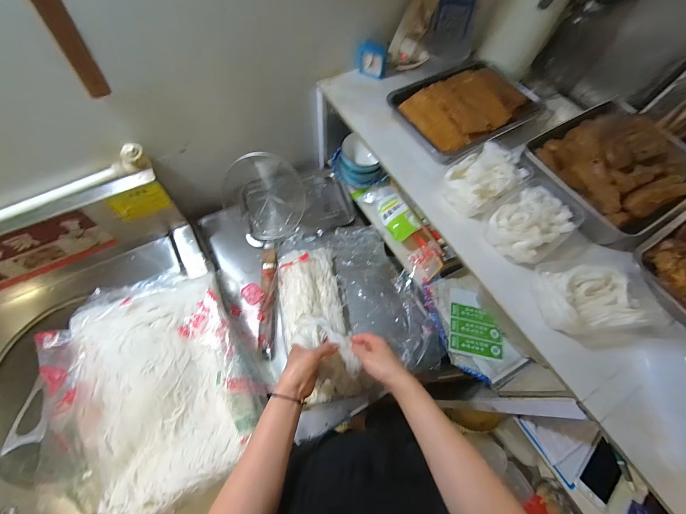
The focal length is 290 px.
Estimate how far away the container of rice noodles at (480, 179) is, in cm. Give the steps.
Opposite edges: (449, 204), (515, 153)
True size ~ 15.6 cm
Size in pixels = sqrt((515 - 449)**2 + (204 - 153)**2) = 83 px
Depth = focal length * true size / size in pixels = 290 * 15.6 / 83 = 54.5 cm
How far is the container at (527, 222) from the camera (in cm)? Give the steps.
Opposite edges: (556, 196), (499, 254)
True size ~ 14.3 cm
Size in pixels = sqrt((556 - 499)**2 + (254 - 196)**2) = 81 px
Depth = focal length * true size / size in pixels = 290 * 14.3 / 81 = 51.2 cm
